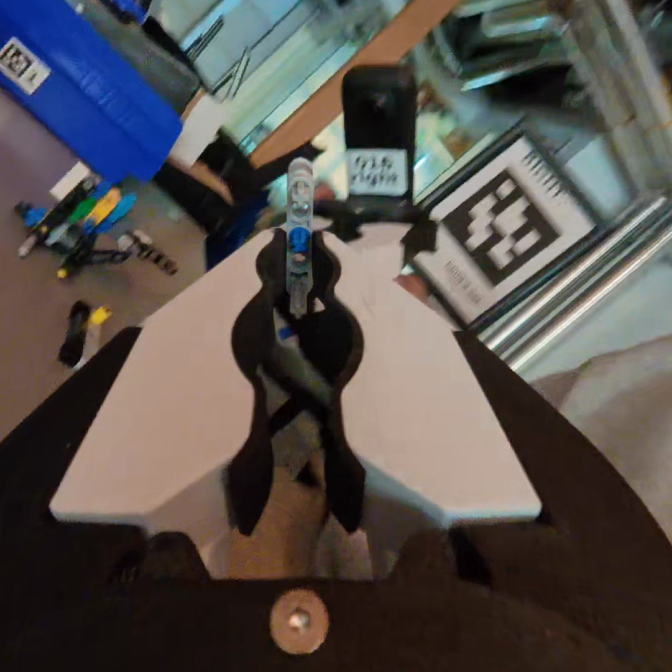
camera distance difference the partly built lego model at (x=78, y=219) vs the point at (x=204, y=437) (millimeters) = 216
the thin grey lego beam at (x=300, y=193) distance from lens (millimeters) = 135
the point at (x=431, y=334) z-depth (millimeters) = 96
